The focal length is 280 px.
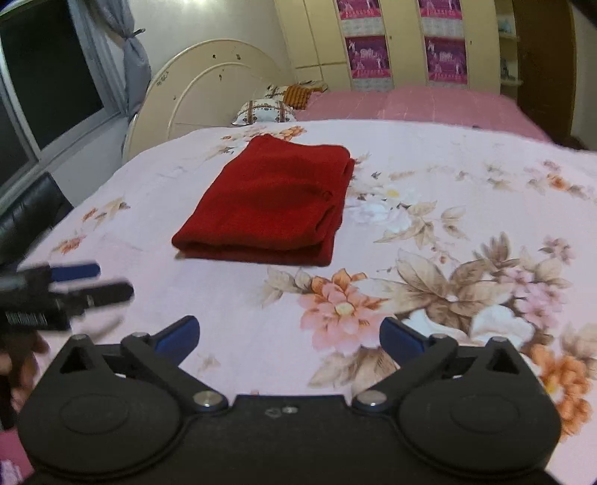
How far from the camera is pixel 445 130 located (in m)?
0.512

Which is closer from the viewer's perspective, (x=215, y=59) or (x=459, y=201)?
(x=459, y=201)

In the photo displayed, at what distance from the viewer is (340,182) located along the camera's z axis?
358 millimetres

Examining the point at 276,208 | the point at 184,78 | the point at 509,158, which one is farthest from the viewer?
the point at 184,78

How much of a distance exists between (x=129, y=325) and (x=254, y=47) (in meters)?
2.259

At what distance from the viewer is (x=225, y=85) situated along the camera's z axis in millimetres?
1588

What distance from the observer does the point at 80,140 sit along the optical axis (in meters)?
0.944

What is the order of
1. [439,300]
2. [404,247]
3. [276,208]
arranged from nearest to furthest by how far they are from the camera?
1. [439,300]
2. [404,247]
3. [276,208]

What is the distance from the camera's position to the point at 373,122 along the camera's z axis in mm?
606

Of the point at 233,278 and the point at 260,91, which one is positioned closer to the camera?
the point at 233,278

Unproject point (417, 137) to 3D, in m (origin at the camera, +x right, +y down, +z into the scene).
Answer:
(0.261, -0.245, 0.503)

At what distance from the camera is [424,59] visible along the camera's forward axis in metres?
1.822

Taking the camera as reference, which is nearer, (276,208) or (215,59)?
(276,208)

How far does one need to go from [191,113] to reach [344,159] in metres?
1.386

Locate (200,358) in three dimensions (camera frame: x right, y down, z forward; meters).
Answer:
(-0.092, 0.103, 0.253)

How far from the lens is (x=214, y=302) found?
30.2 cm

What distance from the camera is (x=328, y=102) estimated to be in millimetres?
1837

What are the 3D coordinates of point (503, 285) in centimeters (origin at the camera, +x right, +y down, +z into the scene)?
(22.4, 3.3, 23.1)

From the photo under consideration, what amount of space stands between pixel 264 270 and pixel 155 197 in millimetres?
374

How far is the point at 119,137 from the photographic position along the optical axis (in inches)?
43.73

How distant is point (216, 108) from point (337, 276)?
167.8cm

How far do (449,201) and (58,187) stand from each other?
49.98 inches

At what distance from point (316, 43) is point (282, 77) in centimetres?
51.8
